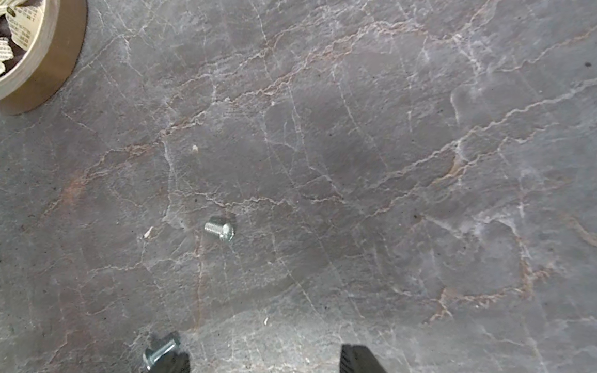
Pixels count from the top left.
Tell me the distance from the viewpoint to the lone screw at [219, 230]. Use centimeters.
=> 16.3 cm
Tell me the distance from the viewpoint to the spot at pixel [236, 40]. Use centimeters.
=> 17.7 cm
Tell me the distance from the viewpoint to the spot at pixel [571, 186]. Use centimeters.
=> 14.5 cm
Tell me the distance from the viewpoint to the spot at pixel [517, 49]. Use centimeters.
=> 15.3 cm
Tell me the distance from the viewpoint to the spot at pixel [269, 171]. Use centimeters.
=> 16.6 cm
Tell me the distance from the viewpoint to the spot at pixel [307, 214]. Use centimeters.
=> 16.1 cm
